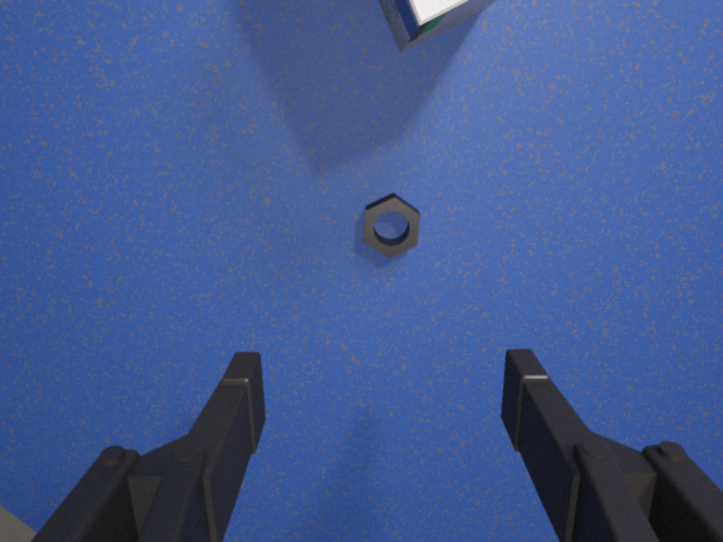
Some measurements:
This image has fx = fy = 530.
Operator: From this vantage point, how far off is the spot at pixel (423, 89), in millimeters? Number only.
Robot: 242
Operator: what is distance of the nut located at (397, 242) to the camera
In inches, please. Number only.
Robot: 10.1
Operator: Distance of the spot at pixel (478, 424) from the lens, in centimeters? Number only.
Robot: 29.7
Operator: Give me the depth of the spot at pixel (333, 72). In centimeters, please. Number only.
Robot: 24.1
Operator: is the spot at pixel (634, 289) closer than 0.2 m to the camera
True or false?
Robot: False
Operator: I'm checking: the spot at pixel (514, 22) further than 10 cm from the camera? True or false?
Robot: True
